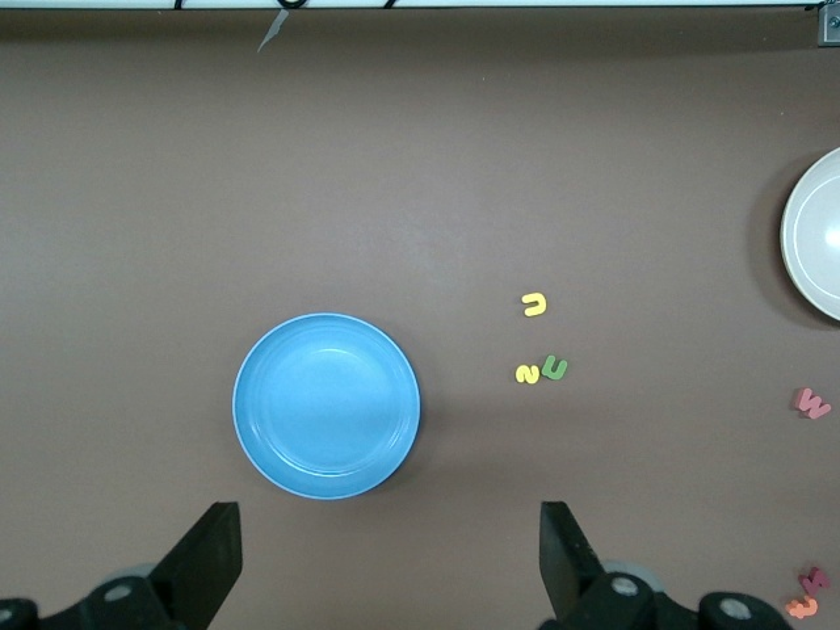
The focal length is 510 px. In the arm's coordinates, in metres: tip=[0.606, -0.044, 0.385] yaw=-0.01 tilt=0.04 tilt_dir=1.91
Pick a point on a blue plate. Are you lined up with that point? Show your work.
Blue plate: pixel (324, 390)
Spot straight below the gripper: (421, 360)
Offset right in the image ≈ -0.106 m
Offset up in the image ≈ -0.029 m
Image right, in the arm's axes = (cos(yaw), sin(yaw)) = (cos(-0.01), sin(-0.01)) = (1.000, -0.010)
Image up, in the arm's axes = (-sin(yaw), cos(yaw)) = (0.010, 1.000)
Move = offset right · image right + offset up · image up = -0.106 · (1.000, -0.010) + (-0.029) · (0.010, 1.000) = (-0.106, -0.028) m
Target = tip + move = (0.606, -0.044) + (-0.106, -0.028) = (0.500, -0.072) m
Length of the move = √((-0.106)² + (-0.028)²) = 0.110 m
Lined up (within 0.02 m)? 0.110 ≥ 0.02, so no
